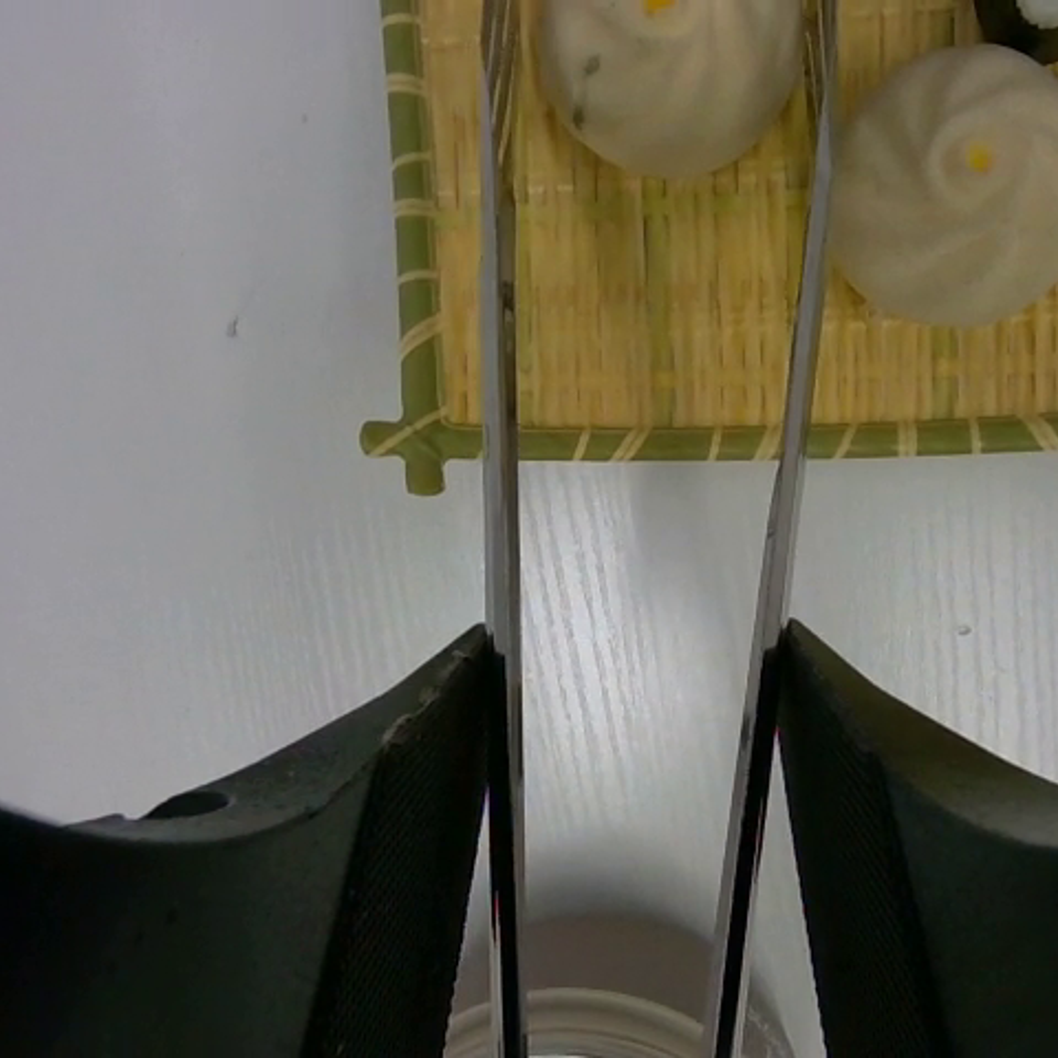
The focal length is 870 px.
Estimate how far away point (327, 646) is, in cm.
24.8
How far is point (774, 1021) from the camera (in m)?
0.250
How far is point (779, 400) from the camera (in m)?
0.214
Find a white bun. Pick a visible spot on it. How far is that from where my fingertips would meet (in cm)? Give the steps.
Where the fingertips would meet: at (628, 640), depth ≈ 14.9 cm
White bun: at (671, 76), depth ≈ 17.8 cm
Forward = object depth - fingertip depth = 17.8 - 14.9 = 2.9 cm
Right of the fingertips ≈ 0.8 cm
Down from the fingertips ≈ -11.3 cm
Distance = √(forward² + right² + down²) = √(2.9² + 0.8² + (-11.3)²) = 11.7 cm
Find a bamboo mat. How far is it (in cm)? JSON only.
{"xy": [649, 309], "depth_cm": 21.4}
